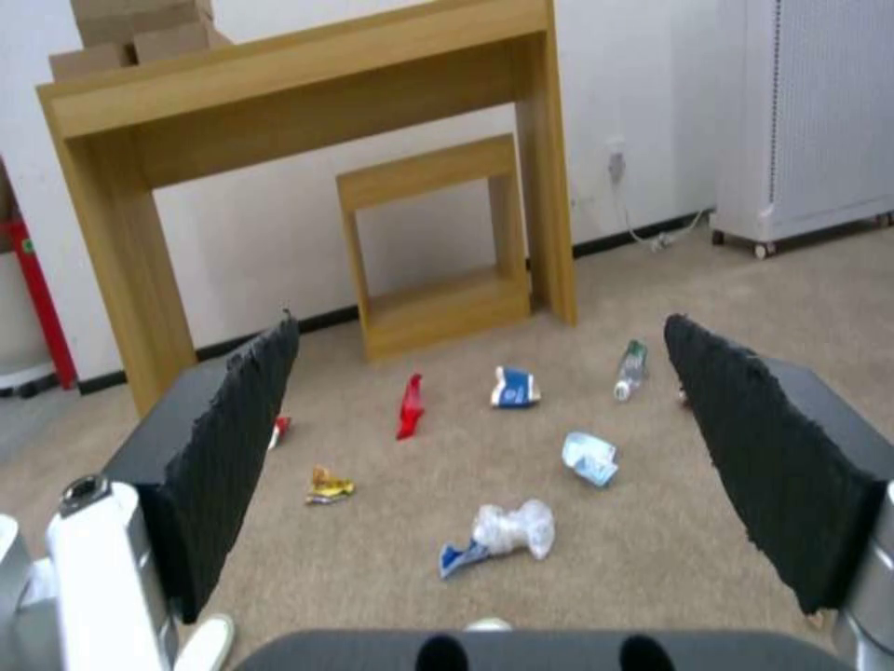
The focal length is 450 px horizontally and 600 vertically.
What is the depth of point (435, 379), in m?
1.315
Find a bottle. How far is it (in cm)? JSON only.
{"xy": [631, 371], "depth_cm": 105.4}
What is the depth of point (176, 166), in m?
1.483
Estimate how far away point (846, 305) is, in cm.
118.7
